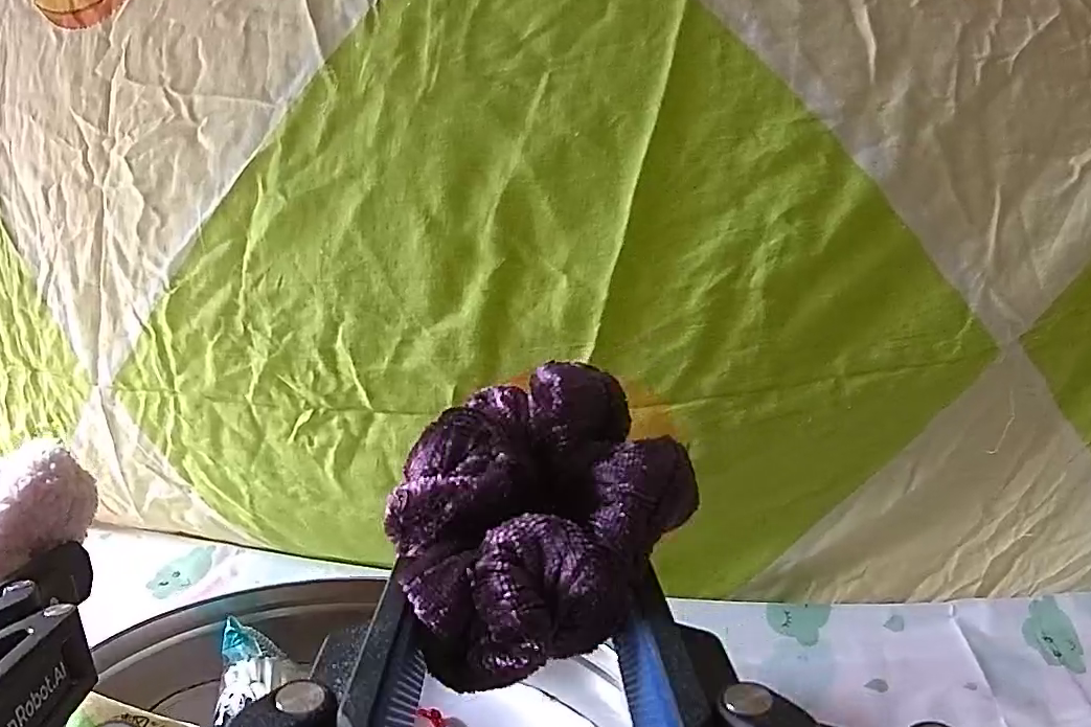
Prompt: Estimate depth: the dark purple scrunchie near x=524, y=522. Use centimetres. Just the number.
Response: 10.4

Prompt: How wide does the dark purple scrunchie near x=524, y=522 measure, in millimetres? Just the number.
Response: 56

